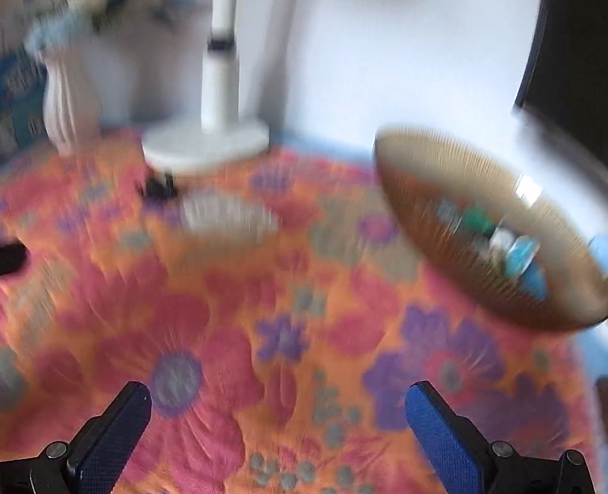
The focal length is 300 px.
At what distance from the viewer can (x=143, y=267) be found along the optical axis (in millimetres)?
191

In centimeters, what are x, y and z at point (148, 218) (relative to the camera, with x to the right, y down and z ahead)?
(-13.0, -2.8, 23.3)

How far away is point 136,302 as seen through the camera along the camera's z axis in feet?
0.550

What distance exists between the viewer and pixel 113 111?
1.465 ft

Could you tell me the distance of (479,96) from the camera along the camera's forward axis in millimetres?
352

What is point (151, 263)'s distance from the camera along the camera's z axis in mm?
194

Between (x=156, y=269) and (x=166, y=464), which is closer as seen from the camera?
(x=166, y=464)

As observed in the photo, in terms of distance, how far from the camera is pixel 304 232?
0.248m

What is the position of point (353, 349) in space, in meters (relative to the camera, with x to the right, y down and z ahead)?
(0.030, 0.059, 0.169)

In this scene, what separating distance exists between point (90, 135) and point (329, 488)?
49.6 cm

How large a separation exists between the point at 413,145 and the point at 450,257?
0.181m

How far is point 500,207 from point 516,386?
23.0 cm

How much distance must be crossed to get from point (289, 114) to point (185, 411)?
1.374ft

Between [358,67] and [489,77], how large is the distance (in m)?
0.194

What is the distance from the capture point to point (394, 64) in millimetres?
357

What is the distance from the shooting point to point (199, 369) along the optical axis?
0.468ft

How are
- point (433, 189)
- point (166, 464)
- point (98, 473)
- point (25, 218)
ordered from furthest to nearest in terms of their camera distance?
point (433, 189), point (25, 218), point (166, 464), point (98, 473)

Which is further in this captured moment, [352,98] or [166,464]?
[352,98]

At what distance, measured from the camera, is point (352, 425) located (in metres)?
0.133

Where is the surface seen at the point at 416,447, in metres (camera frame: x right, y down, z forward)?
(0.063, 0.101, 0.126)

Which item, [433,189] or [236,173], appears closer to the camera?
[236,173]

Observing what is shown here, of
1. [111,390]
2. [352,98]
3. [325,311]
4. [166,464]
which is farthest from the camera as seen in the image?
[352,98]

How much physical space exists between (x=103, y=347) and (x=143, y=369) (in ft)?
0.099
